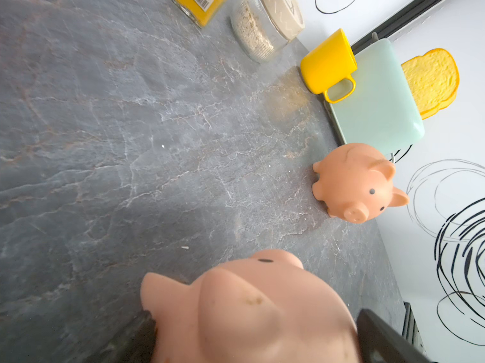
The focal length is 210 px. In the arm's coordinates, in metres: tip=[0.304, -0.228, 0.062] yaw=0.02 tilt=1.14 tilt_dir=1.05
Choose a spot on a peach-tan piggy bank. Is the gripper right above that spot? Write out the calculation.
Peach-tan piggy bank: at (354, 187)
Going straight down, the gripper lands at: (254, 314)
Offset right in the image ≈ 0.205 m
Offset up in the image ≈ 0.131 m
Image right, in the arm's axes = (cos(yaw), sin(yaw)) = (cos(0.02), sin(0.02)) = (1.000, 0.020)
Image up, in the arm's axes = (-sin(yaw), cos(yaw)) = (-0.020, 1.000)
Move = offset right · image right + offset up · image up = 0.205 · (1.000, 0.020) + 0.131 · (-0.020, 1.000) = (0.202, 0.135) m
Target = tip + move = (0.304, -0.228) + (0.202, 0.135) = (0.506, -0.093) m
Distance to move = √(0.202² + 0.135²) = 0.243 m
Lined up (within 0.02 m)? 0.243 ≥ 0.02, so no
